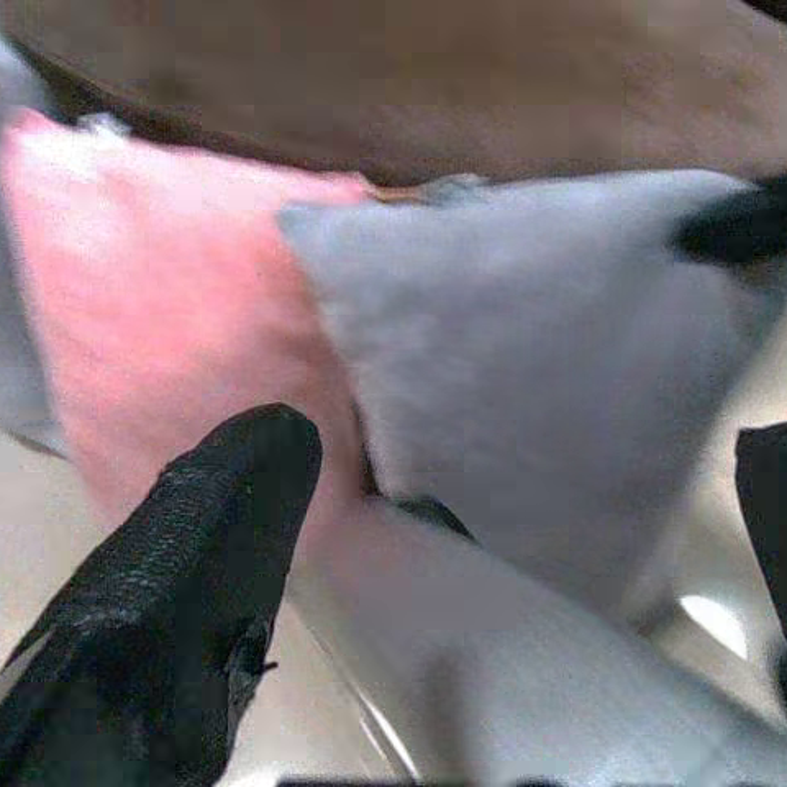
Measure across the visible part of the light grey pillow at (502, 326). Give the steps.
Real size ≈ 26.9 cm
Opposite edges: (286, 237), (715, 414)
Size in pixels = √((715 − 286)² + (414 − 237)²) = 464 px
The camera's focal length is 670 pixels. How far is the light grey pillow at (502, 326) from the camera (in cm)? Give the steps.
Distance from the camera = focal length × real size ÷ size in pixels = 670 × 26.9 ÷ 464 = 38.8 cm
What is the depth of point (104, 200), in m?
0.415
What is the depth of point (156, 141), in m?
0.468
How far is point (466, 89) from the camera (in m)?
0.408
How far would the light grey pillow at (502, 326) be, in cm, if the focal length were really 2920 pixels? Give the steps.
Distance from the camera = focal length × real size ÷ size in pixels = 2920 × 26.9 ÷ 464 = 169.3 cm
